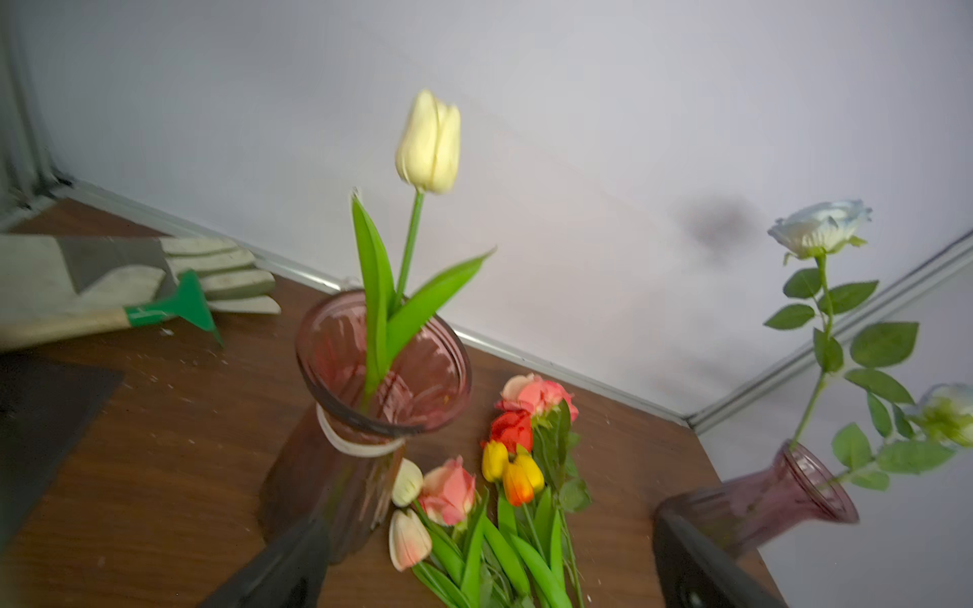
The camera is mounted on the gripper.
Is it wrong to say the ribboned vase at x=340, y=477 isn't to the right of the green hand rake at x=183, y=307?

yes

If a depth map placed the green hand rake at x=183, y=307 at the distance where the ribboned vase at x=340, y=477 really is, would the mapped distance for the green hand rake at x=183, y=307 be too low or too high?

too low

If the green hand rake at x=183, y=307 were slid sideways to the farther side edge of the photo, which edge would it reach, right or left?

right

If the gripper always grabs whichever remaining object is closest to the camera, would it grab the ribboned vase at x=340, y=477 earlier than the green hand rake at x=183, y=307?

yes

